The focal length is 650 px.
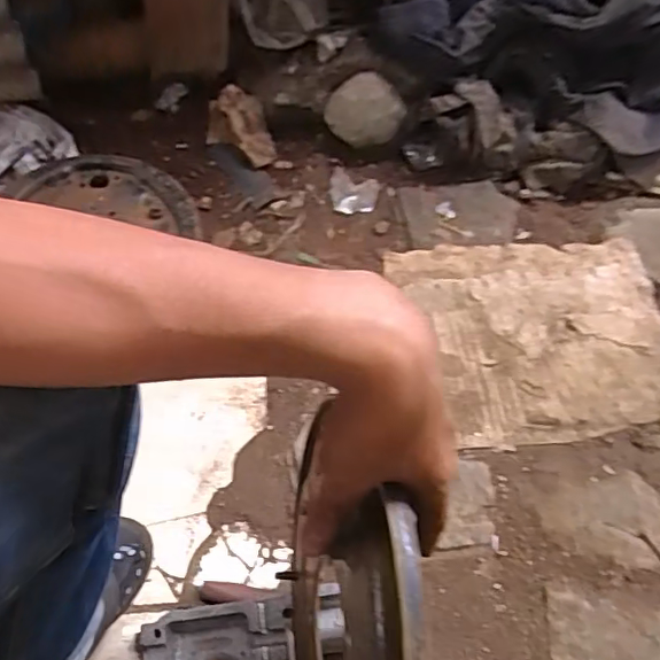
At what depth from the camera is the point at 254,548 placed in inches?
26.77

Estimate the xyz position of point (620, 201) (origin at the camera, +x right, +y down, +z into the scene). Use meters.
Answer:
(0.382, -0.160, 1.034)

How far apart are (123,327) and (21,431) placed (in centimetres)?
7.2

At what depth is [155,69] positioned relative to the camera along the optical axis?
1.068 m

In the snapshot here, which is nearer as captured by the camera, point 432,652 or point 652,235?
point 432,652

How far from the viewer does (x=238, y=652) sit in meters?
0.571

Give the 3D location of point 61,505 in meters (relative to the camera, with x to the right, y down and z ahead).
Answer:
(-0.127, 0.082, 0.278)

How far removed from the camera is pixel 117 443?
305 millimetres

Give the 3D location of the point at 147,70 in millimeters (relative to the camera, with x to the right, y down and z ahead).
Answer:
(-298, -395, 1067)

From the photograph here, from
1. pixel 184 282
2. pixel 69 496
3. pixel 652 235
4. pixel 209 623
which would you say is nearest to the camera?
pixel 184 282

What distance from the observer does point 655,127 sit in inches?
39.58

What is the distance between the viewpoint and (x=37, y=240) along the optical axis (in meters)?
0.230

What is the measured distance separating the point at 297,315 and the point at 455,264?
69.6 centimetres

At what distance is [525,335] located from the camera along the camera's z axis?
86.1 cm

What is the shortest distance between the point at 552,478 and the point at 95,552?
541mm

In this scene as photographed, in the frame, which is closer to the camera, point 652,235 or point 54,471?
point 54,471

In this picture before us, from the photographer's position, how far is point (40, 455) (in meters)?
0.262

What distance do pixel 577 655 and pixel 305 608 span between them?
12.10 inches

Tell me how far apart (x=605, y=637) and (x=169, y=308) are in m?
0.611

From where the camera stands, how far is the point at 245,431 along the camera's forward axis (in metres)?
0.762

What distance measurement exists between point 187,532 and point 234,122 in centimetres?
61.2

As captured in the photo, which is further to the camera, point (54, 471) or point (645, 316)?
point (645, 316)

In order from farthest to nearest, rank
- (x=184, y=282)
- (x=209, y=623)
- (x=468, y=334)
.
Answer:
(x=468, y=334) → (x=209, y=623) → (x=184, y=282)
